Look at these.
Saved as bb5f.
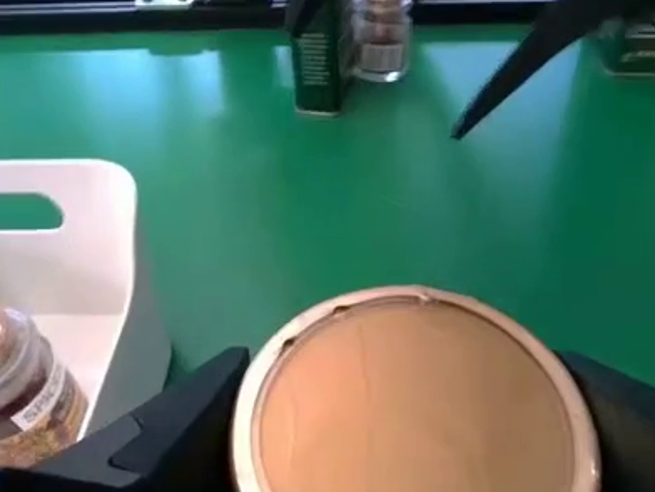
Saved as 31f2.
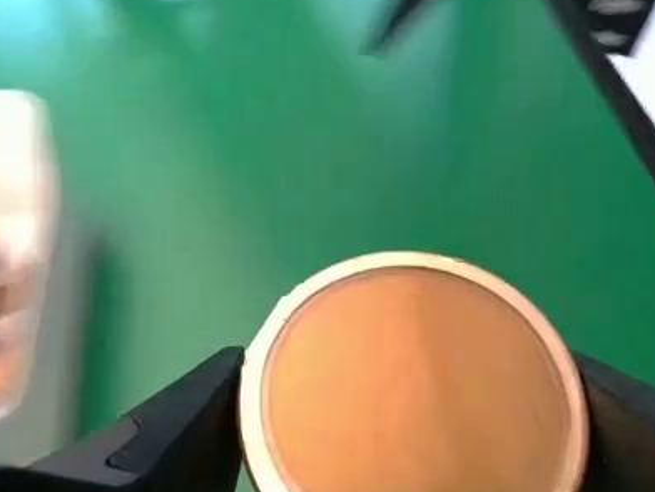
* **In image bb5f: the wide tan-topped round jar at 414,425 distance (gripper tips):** 2.4 cm
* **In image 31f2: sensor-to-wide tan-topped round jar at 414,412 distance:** 8.8 cm
